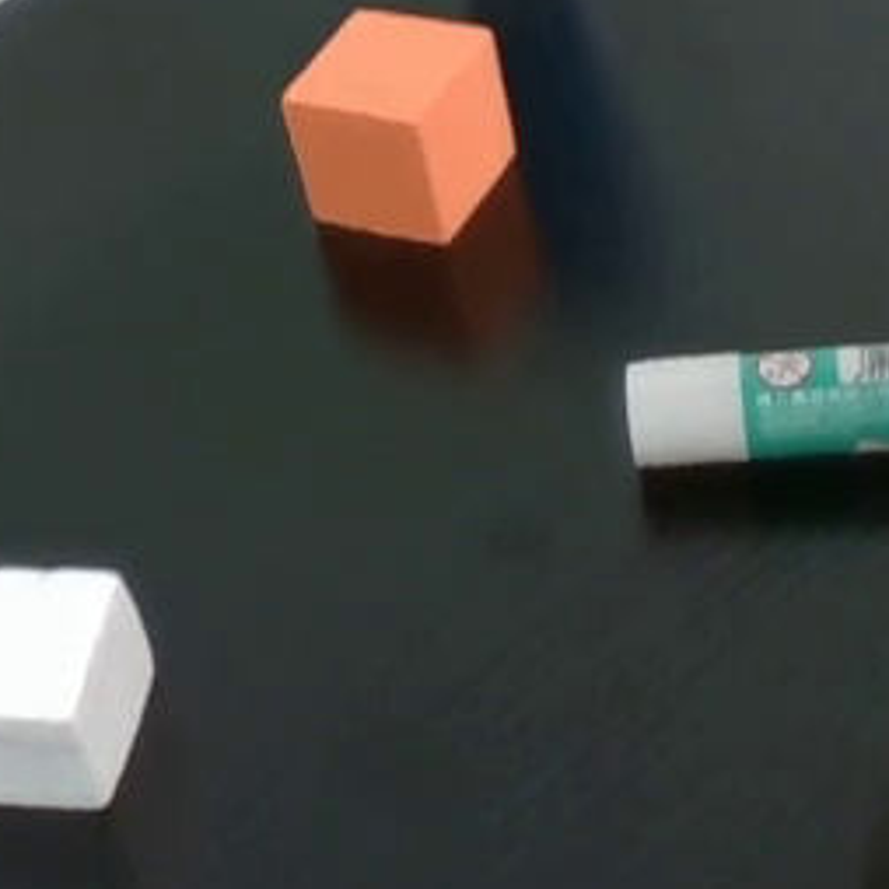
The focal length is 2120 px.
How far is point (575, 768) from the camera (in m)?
0.372
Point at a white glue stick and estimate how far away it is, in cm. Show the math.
Pixel: (859, 400)
Opposite edges: (854, 346), (862, 454)
Span in the image = √((862 - 854)² + (454 - 346)²) = 108 px
Actual span ≈ 2.0 cm
Distance = focal length × actual span / span in the image = 2120 × 2.0 / 108 = 39.3 cm
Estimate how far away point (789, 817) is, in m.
0.353
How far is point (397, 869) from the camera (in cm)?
36.6
